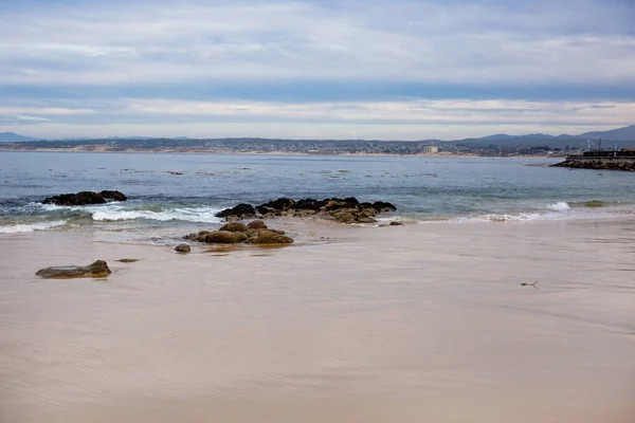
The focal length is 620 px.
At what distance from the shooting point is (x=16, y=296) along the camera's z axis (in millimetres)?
9461

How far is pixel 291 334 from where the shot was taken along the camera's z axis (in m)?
7.32

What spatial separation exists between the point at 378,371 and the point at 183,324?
2863 mm

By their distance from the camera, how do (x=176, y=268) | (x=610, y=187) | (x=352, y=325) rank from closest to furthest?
(x=352, y=325) < (x=176, y=268) < (x=610, y=187)

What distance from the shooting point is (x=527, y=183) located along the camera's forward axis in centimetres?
5150

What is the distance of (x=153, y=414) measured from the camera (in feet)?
16.9

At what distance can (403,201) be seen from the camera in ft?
106

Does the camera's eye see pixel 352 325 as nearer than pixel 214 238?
Yes

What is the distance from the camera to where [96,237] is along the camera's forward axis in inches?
679

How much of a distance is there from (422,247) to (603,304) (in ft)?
20.4

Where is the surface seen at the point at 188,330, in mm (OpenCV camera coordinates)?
(-1565, 1449, 7496)

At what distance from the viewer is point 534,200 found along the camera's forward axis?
3334 centimetres

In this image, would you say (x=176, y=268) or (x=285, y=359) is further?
(x=176, y=268)

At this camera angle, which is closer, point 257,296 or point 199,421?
point 199,421

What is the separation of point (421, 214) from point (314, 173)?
137 feet

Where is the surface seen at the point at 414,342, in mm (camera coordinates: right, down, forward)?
(1102, 1487, 7008)

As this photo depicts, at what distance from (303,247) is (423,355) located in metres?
8.66

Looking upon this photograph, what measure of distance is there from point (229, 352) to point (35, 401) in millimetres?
1960

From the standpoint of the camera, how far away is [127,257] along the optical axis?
43.8 ft

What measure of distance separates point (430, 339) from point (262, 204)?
2102 centimetres

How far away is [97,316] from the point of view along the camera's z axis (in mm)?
8148

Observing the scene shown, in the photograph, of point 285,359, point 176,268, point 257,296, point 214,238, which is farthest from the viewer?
point 214,238

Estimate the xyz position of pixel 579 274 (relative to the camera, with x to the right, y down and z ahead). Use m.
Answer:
(4.78, 1.15, 11.24)
